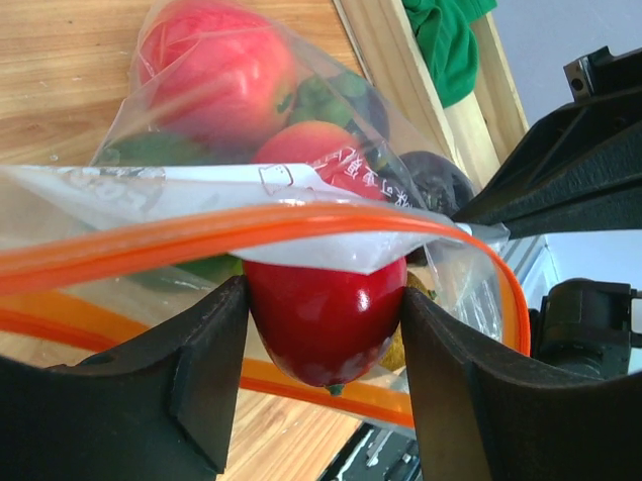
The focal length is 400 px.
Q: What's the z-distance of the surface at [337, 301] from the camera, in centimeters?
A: 11.8 centimeters
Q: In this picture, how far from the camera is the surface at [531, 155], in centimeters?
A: 18.3 centimeters
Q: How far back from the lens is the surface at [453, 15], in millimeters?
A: 447 millimeters
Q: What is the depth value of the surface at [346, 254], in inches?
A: 4.5 inches
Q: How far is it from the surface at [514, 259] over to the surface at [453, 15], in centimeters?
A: 33.0 centimeters
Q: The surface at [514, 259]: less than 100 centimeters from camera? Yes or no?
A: yes
